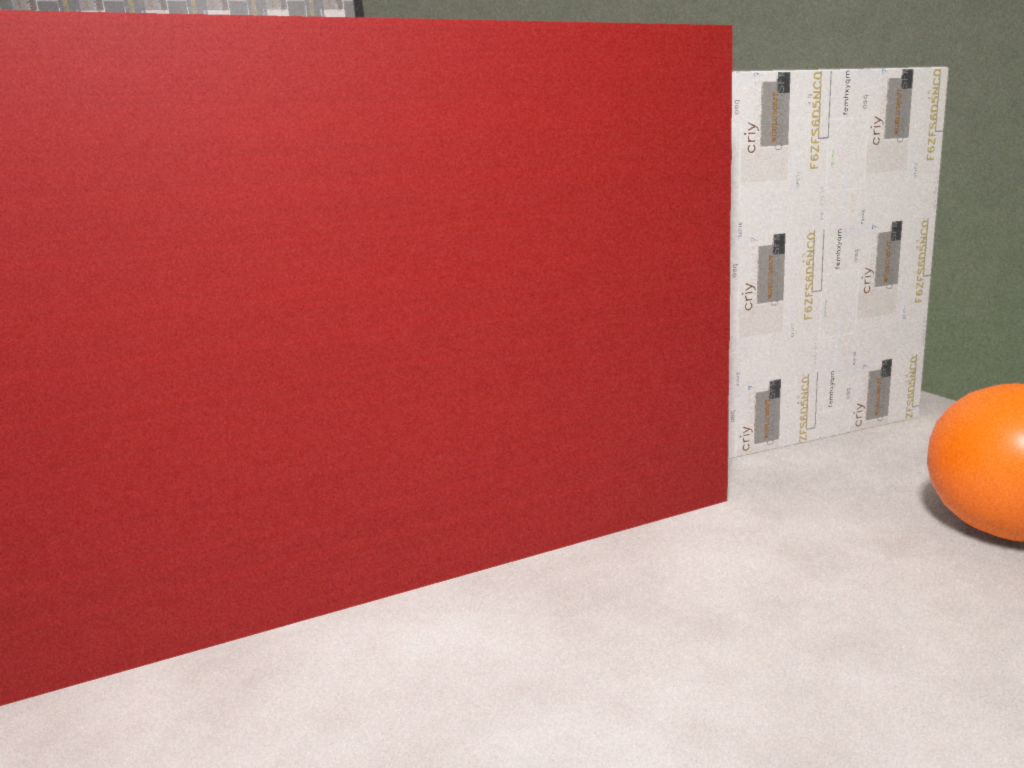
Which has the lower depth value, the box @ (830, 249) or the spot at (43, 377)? The spot at (43, 377).
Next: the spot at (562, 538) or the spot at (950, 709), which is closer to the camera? Pretty sure it's the spot at (950, 709).
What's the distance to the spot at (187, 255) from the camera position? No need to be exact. Roughly 24cm.
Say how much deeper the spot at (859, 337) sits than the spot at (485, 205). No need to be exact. 15cm behind.
